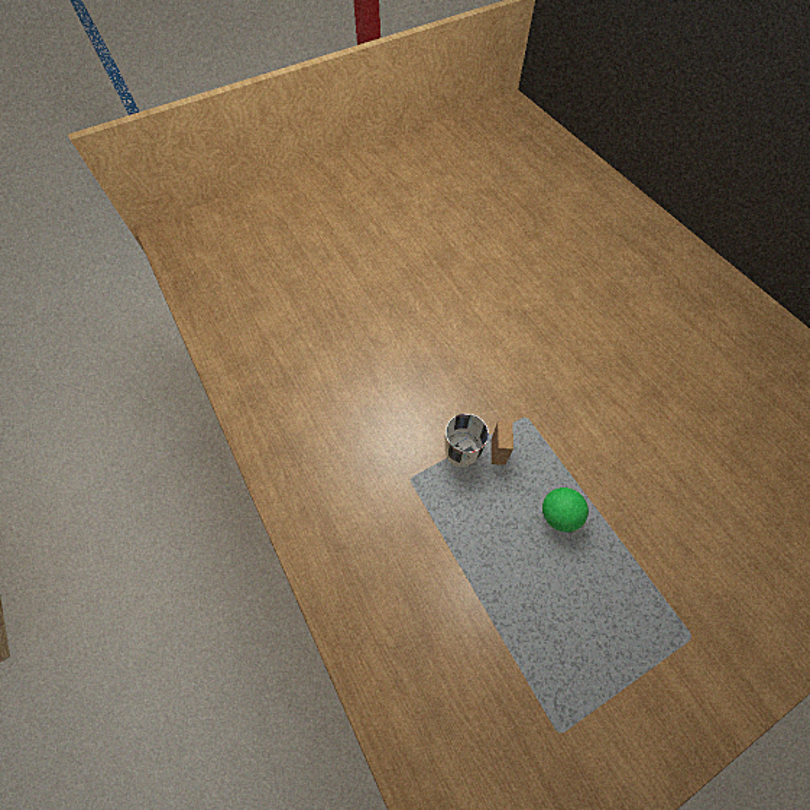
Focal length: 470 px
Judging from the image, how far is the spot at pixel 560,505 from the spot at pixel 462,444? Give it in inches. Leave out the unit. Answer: 7.4
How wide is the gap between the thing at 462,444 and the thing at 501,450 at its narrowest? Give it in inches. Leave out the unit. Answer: 0.6
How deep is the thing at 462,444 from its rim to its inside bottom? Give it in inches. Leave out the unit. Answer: 3.0
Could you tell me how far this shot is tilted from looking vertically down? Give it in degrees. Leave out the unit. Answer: 28
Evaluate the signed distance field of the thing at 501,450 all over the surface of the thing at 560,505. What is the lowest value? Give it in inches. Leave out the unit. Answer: 3.2
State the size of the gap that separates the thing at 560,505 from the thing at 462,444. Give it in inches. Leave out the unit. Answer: 4.6
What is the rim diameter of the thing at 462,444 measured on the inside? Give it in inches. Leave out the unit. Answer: 2.5
